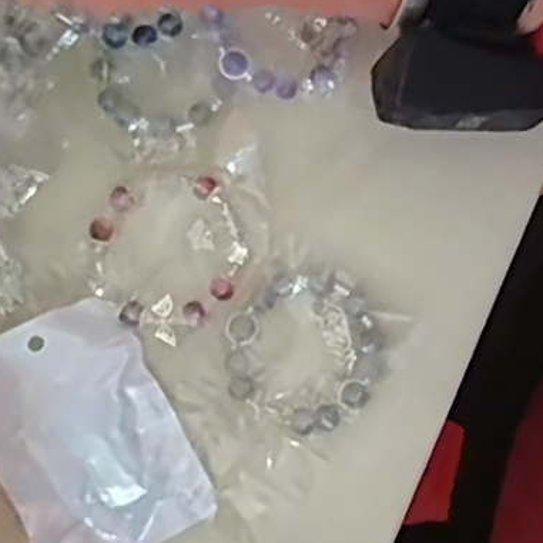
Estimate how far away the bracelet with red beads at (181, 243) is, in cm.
33.5
